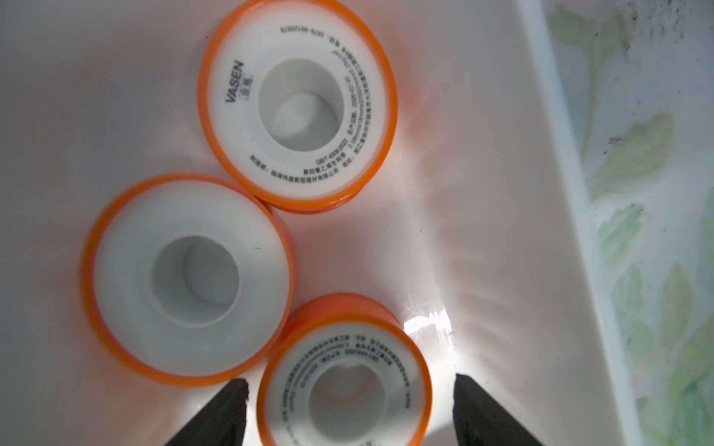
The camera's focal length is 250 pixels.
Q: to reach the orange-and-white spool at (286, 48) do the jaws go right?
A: Nope
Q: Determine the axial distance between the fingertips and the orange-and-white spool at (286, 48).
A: 4.3 centimeters more.
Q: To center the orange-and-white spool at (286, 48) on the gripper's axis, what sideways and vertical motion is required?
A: Go 2.2 centimeters left and 10.4 centimeters up.
